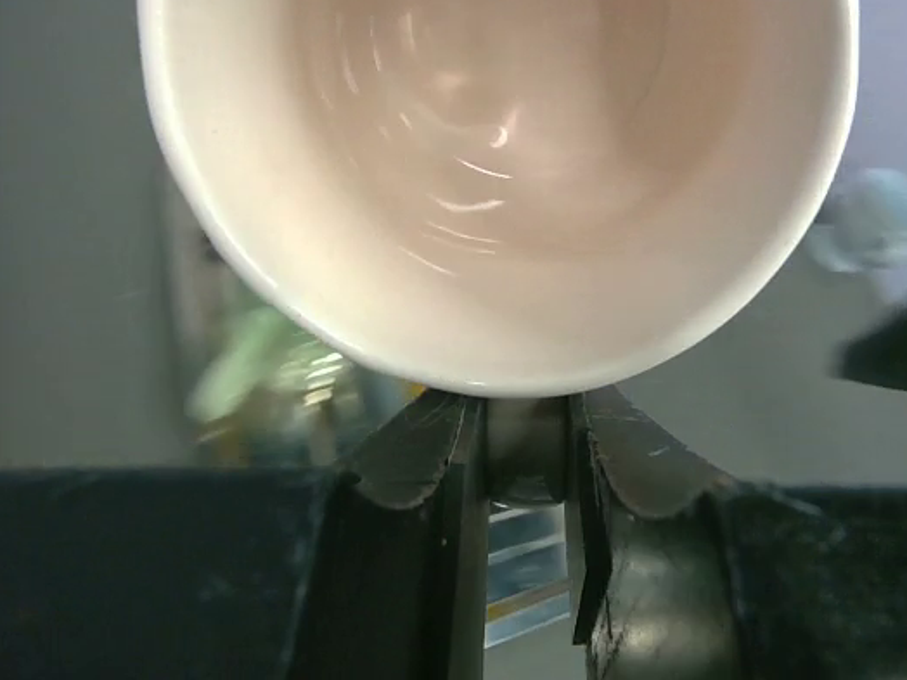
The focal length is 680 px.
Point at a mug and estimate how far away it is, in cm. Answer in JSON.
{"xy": [502, 109], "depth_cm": 13.8}
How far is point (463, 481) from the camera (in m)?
0.075
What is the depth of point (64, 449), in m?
0.336
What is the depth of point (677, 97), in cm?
12.8
